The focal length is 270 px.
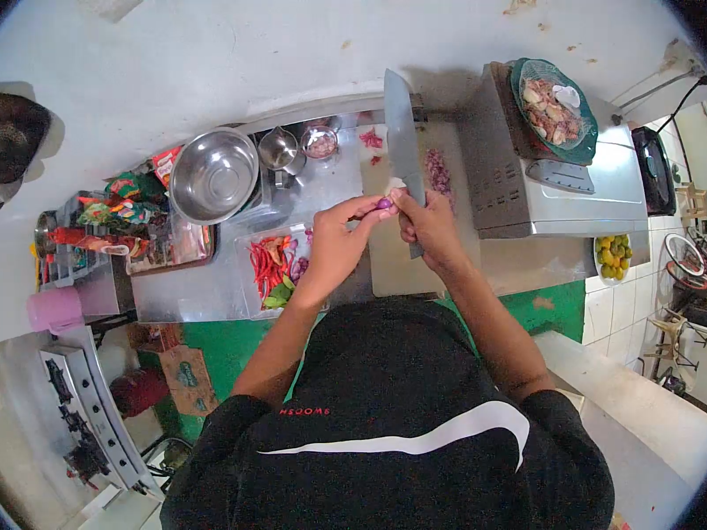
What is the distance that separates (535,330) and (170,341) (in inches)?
91.85

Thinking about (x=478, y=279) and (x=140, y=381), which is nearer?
(x=478, y=279)

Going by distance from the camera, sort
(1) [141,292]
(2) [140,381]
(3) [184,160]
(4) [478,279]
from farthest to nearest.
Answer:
(2) [140,381] → (1) [141,292] → (3) [184,160] → (4) [478,279]

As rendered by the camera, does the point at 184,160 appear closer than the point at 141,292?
Yes

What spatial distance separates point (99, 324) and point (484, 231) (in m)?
1.46

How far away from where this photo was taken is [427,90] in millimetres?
523

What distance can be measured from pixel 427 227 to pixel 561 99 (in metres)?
0.39

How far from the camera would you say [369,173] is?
0.65 m

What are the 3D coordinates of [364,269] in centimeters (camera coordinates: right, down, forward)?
(2.7, 1.0, 67.4)

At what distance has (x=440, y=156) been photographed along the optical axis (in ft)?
2.04

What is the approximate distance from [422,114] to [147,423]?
2615 mm

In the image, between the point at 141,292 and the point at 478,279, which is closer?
the point at 478,279

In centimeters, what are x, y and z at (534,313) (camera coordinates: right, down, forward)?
(110.5, 28.9, 137.3)

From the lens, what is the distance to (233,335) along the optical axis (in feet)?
4.79

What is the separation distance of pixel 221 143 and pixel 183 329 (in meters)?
1.37

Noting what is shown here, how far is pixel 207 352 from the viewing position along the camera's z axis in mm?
1480

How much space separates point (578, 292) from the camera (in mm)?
1377

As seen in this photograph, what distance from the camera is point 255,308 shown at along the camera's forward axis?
2.227 ft

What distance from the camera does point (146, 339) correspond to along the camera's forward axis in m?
1.37

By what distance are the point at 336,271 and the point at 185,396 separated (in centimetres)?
188.4

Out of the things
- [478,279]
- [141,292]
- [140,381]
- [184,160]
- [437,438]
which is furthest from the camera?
[140,381]

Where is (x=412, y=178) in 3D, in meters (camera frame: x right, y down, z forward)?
(0.083, -0.120, 0.362)

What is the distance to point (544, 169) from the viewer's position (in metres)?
0.37
